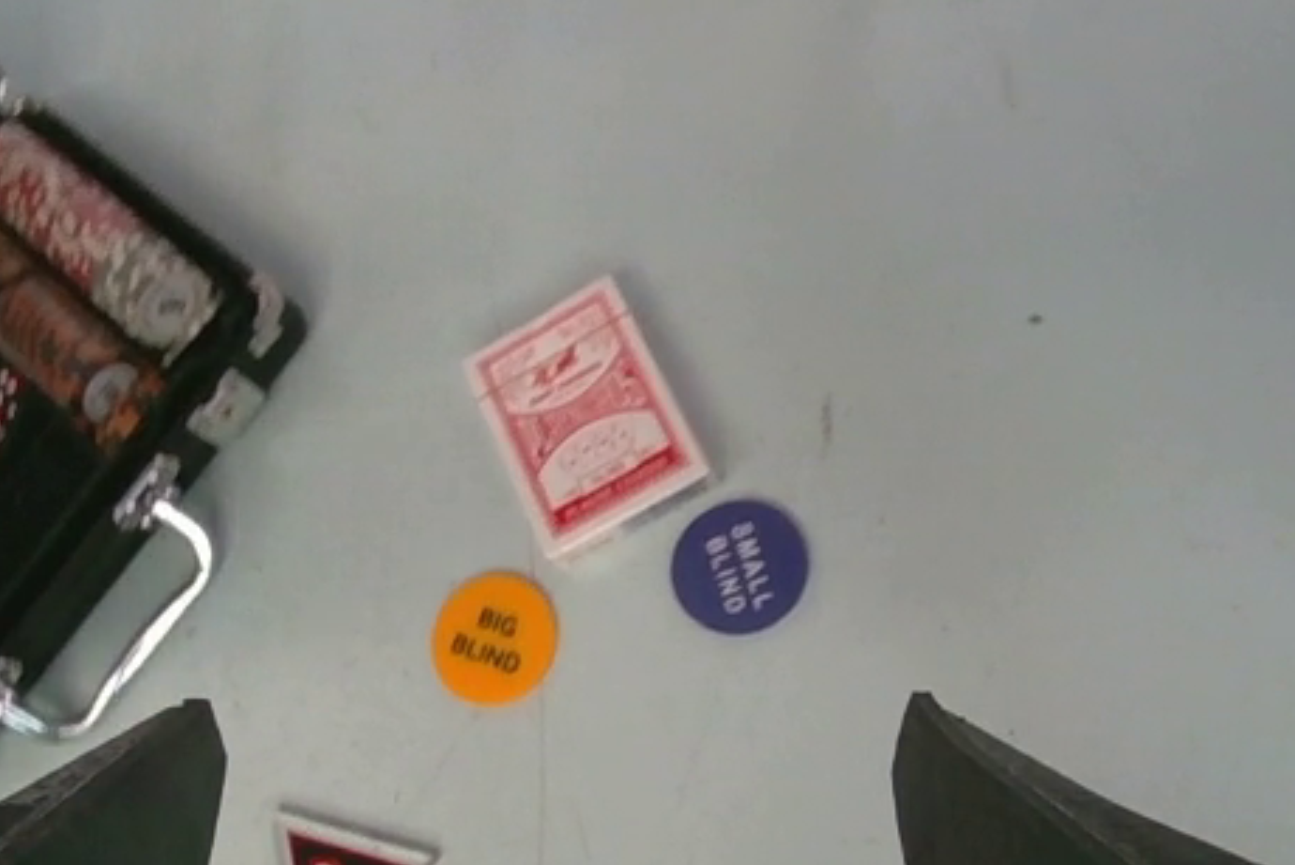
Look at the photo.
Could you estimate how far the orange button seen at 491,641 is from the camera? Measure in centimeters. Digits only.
44.5

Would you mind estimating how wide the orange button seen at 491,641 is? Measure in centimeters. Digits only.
4.7

